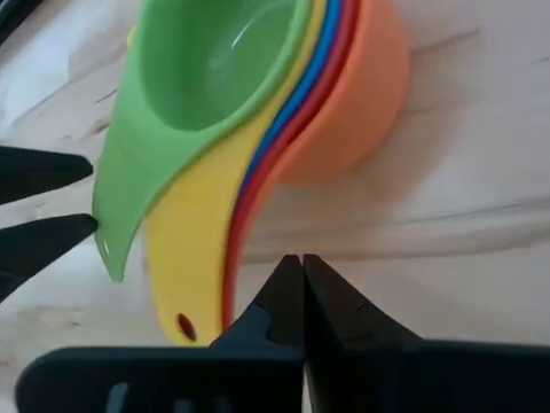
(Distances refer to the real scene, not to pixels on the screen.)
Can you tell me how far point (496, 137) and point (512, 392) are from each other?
0.104m

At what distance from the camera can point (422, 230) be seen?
0.427 feet

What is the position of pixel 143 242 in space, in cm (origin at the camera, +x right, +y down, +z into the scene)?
(-7.9, 2.2, 21.9)

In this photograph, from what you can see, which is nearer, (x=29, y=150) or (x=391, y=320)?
(x=391, y=320)

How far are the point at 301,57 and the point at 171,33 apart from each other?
55 millimetres

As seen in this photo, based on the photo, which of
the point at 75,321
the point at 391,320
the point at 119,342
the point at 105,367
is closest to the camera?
the point at 105,367

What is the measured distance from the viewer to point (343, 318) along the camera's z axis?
2.69 inches

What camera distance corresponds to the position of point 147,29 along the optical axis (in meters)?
0.118

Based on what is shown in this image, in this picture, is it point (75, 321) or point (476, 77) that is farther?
point (75, 321)

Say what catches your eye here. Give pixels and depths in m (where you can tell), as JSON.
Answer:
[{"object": "yellow handle", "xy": [189, 264], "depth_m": 0.109}, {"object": "orange cup", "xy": [353, 104]}]

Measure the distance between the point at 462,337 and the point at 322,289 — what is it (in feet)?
0.223

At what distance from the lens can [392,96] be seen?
0.422ft

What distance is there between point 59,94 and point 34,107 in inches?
1.81

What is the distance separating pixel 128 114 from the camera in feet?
0.396

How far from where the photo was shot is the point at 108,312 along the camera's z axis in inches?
9.32

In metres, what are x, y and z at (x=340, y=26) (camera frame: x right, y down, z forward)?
(0.016, -0.043, 0.089)

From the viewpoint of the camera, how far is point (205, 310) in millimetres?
108

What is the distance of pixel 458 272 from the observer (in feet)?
0.402
